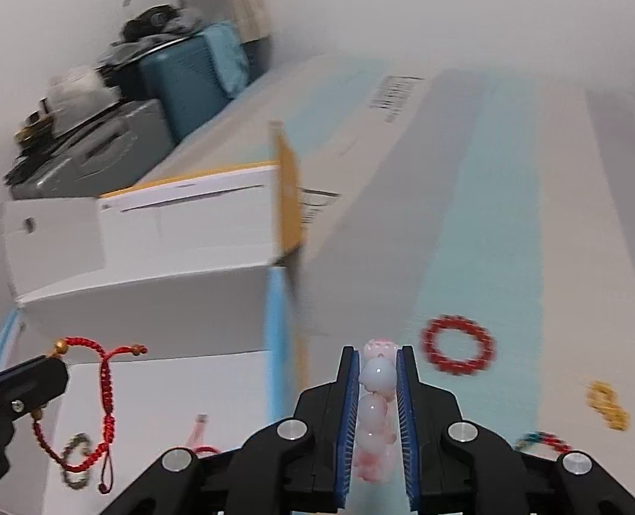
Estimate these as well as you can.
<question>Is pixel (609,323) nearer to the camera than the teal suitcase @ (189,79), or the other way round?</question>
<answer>pixel (609,323)</answer>
